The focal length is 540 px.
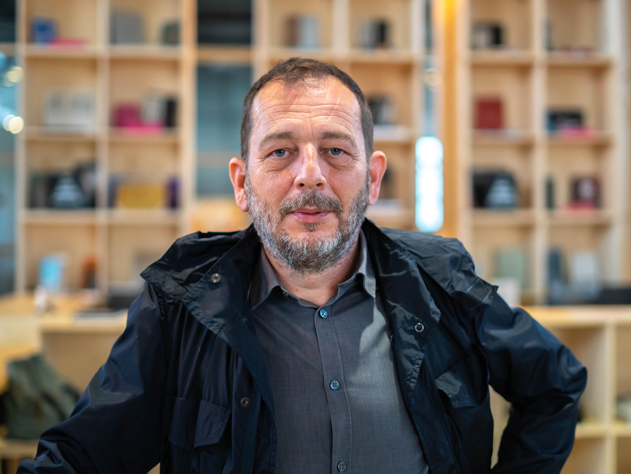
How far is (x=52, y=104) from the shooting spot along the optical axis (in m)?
4.09

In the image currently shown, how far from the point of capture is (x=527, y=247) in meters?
4.26

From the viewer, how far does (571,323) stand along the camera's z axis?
80.5 inches

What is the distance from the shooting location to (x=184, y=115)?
408 centimetres

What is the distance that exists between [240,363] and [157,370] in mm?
178

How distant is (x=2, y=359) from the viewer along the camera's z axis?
7.71ft

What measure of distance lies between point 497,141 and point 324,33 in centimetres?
163

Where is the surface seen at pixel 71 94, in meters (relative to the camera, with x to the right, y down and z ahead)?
(-1.83, -1.06, 4.11)

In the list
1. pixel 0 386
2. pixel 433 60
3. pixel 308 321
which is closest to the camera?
pixel 308 321

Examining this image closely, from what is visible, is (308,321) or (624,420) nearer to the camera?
(308,321)

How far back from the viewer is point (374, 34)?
4209mm

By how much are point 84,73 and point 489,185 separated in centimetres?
322

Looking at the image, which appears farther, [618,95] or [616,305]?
[618,95]

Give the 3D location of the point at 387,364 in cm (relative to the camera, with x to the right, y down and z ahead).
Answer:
(15, 27, 114)

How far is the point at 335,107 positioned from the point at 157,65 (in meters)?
3.51

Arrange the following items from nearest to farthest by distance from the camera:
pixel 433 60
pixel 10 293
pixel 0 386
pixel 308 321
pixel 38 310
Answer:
pixel 308 321, pixel 0 386, pixel 38 310, pixel 10 293, pixel 433 60

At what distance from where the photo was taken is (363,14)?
14.5 ft

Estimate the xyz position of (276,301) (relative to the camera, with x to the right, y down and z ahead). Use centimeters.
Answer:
(-8, 14, 120)

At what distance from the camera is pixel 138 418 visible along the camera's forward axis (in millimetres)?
1081

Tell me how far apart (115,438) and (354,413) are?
47cm

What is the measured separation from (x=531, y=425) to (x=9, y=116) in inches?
157

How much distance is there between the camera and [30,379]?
1.95 metres

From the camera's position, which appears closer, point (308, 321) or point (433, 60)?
point (308, 321)
